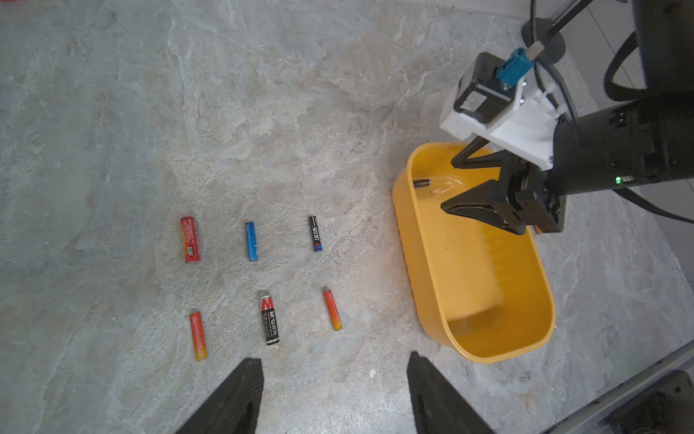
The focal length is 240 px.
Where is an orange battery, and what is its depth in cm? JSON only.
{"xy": [196, 320], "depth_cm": 23.9}
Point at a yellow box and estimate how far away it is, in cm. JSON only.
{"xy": [475, 270], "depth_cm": 34.9}
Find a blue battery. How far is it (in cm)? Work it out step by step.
Location: (249, 223)
Edges: (249, 222), (253, 261)
Apparent span = √((253 − 249)² + (261 − 222)²) = 39 px
Real span ≈ 4.2 cm
Depth = focal length × real span ÷ apparent span = 240 × 4.2 ÷ 39 = 25.8 cm
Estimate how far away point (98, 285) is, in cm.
23.1
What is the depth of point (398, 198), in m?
0.320
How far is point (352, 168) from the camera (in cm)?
34.2
